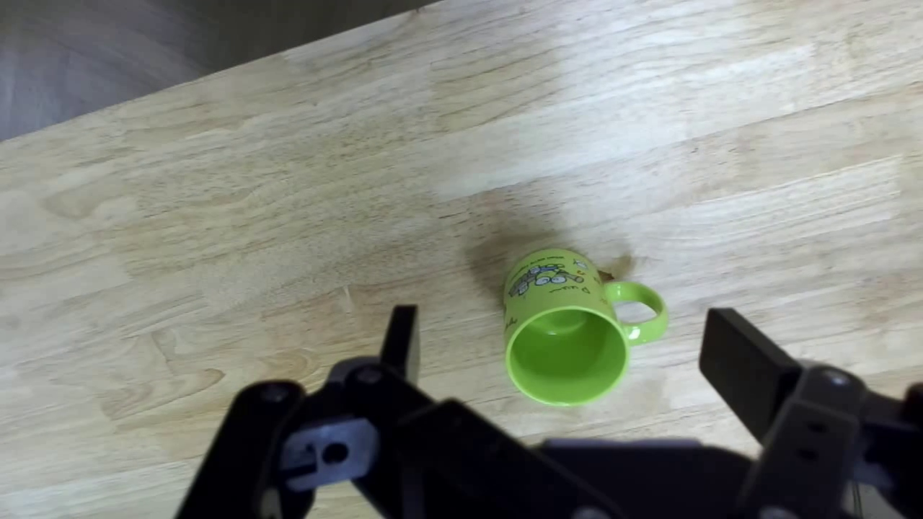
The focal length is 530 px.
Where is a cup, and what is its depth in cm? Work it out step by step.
Location: (568, 337)
Opposite edges: (538, 400), (599, 275)
Size in the image = √((599 - 538)² + (400 - 275)²) = 139 px
Actual size ≈ 10.2 cm
Distance = focal length × actual size / size in the image = 530 × 10.2 / 139 = 38.9 cm
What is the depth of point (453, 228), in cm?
42.9
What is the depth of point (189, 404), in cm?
52.3
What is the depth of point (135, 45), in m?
1.071
